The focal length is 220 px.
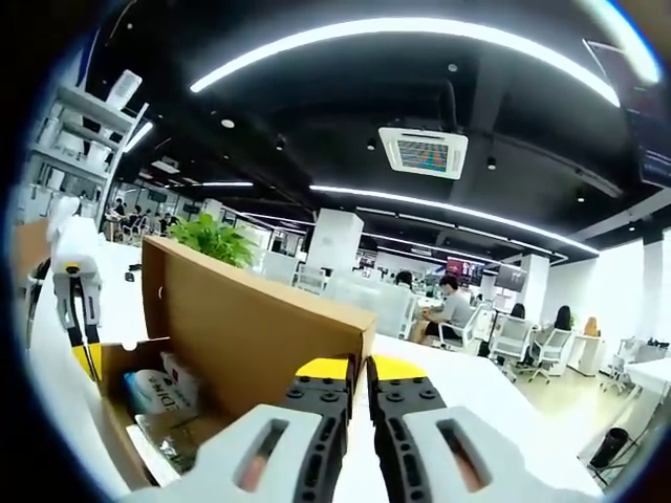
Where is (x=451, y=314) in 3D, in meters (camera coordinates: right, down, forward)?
(1.147, 0.702, 2.352)

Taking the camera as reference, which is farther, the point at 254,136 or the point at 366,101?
the point at 254,136

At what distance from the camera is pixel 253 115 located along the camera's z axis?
2.300m

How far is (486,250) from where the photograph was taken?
4729mm

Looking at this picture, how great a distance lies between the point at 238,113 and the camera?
224.7cm

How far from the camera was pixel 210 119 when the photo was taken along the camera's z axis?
7.691 ft

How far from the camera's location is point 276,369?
0.522 feet

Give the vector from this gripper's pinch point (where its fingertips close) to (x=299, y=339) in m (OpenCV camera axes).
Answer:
(-0.050, 0.004, 0.018)

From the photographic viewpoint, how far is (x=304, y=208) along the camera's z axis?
4718mm

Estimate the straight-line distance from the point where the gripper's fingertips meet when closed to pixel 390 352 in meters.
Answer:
0.702

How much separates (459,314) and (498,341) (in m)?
0.802

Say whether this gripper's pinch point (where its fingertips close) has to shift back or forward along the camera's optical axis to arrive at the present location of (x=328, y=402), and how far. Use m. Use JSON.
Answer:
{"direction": "back", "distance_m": 0.063}

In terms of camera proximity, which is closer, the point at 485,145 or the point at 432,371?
the point at 432,371

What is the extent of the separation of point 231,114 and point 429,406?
3.464m

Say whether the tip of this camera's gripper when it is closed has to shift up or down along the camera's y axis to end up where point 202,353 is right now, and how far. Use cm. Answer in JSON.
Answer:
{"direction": "down", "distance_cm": 6.1}

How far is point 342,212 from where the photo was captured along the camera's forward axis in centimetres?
501.0

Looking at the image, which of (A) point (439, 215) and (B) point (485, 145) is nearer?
(B) point (485, 145)

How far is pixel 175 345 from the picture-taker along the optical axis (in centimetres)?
21.7

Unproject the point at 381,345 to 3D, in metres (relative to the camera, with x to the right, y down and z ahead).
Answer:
(0.109, 0.356, 0.819)

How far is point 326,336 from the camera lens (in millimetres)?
137

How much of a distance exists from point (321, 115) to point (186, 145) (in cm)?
305.0

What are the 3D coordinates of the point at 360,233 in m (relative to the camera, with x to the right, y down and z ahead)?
(0.150, -0.508, 5.074)

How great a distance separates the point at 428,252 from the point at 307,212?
2.784m

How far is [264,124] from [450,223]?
4.055 m

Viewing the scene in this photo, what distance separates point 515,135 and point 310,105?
2289 mm

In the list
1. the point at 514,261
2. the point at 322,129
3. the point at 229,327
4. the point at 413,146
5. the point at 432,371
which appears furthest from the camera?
the point at 514,261

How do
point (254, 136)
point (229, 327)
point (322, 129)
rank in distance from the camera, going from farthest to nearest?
point (254, 136), point (322, 129), point (229, 327)
